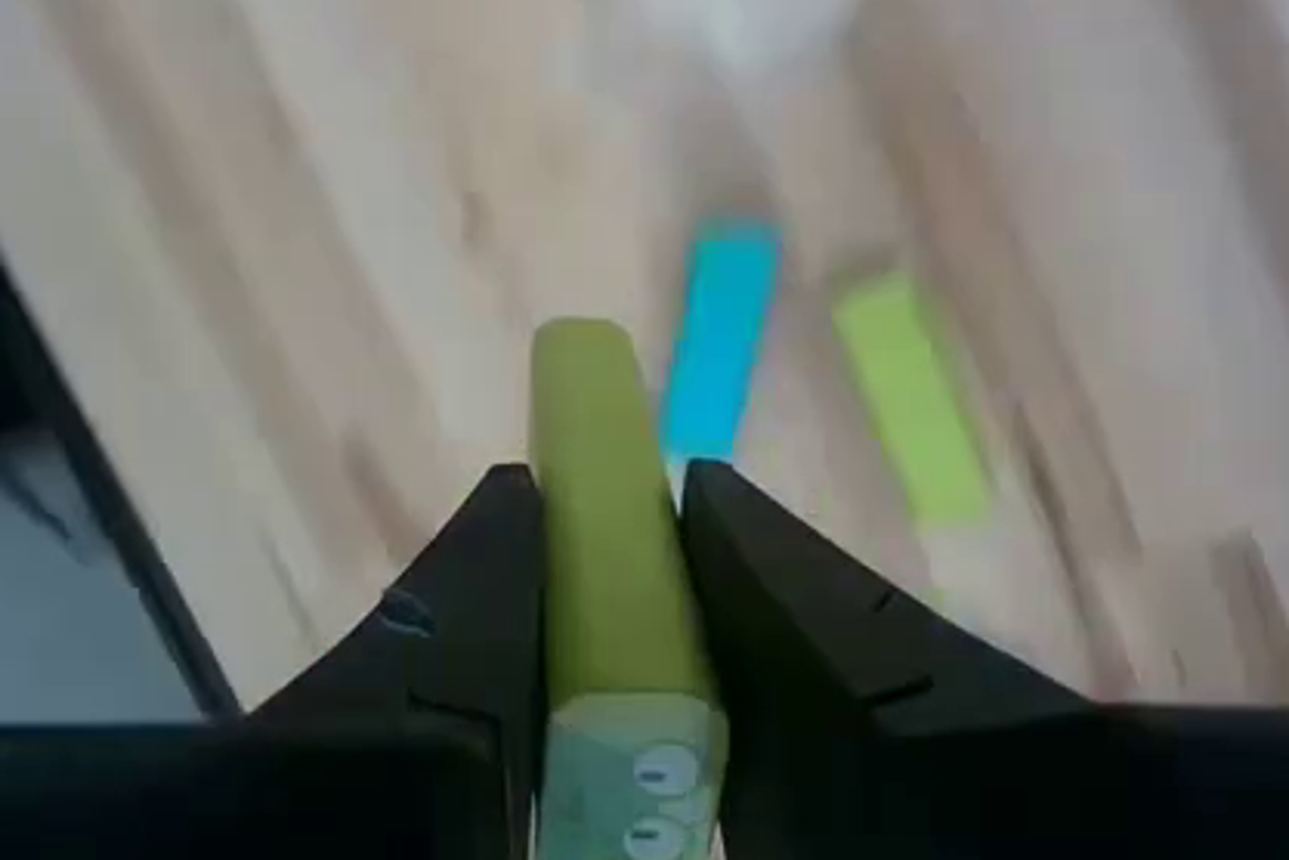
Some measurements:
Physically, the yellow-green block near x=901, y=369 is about 0.077m in length.
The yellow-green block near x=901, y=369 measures 0.025m across.
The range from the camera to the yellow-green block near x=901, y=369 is 0.290m.
